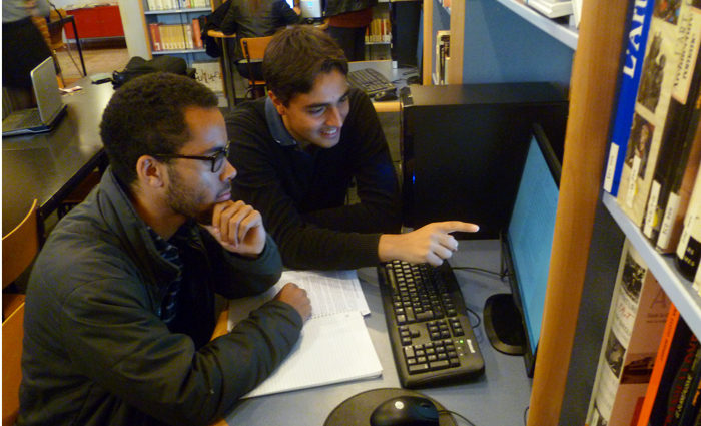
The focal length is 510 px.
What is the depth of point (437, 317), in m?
1.07
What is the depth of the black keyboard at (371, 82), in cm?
296.3
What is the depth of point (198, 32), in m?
5.37
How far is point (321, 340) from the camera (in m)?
1.09
